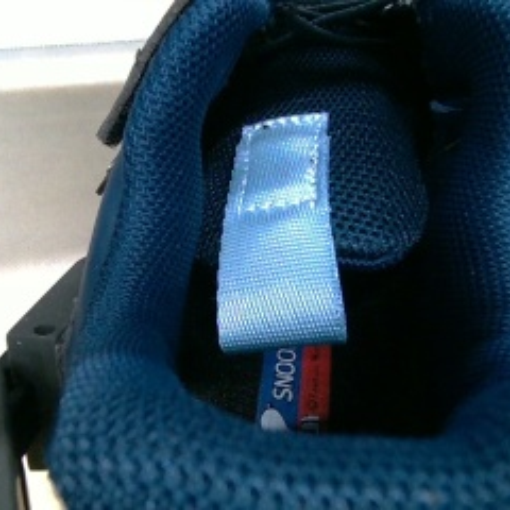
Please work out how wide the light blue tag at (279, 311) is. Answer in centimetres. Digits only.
1.7
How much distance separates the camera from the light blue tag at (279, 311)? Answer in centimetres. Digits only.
6.9
